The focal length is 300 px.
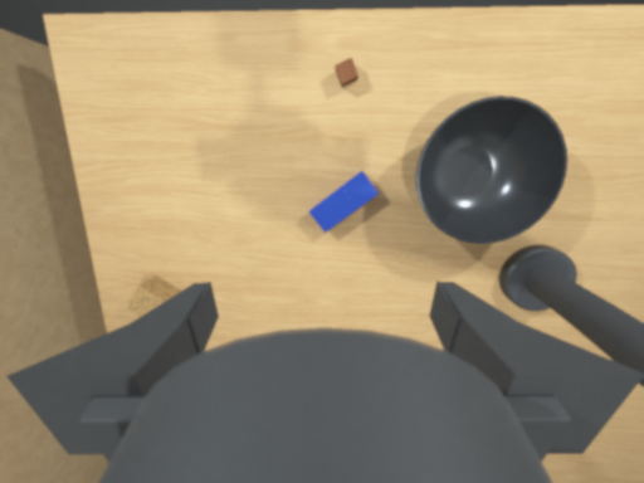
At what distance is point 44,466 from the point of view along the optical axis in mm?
532

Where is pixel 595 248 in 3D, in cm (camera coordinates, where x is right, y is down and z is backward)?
(36.3, 0.9, -40.1)

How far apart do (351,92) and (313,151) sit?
0.084 meters

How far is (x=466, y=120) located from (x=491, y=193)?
100 millimetres

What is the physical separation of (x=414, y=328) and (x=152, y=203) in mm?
421

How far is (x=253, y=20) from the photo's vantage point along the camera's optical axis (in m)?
0.358

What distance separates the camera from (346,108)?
0.376m

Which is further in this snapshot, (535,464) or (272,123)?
(272,123)

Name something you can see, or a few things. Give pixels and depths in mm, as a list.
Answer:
- block (344, 201): 387 mm
- cube (346, 72): 347 mm
- bowl (492, 170): 380 mm
- box (151, 294): 418 mm

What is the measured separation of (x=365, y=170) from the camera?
394mm

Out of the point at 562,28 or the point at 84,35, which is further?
the point at 84,35

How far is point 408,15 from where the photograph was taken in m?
0.346

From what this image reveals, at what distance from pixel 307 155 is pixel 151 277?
29.9cm

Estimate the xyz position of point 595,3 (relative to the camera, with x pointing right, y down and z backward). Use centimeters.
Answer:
(84.7, -73.8, -93.4)

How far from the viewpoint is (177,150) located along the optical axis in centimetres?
40.4

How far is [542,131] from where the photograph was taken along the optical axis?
32.4 cm

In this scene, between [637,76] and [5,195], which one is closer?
[637,76]

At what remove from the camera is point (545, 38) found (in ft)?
1.123
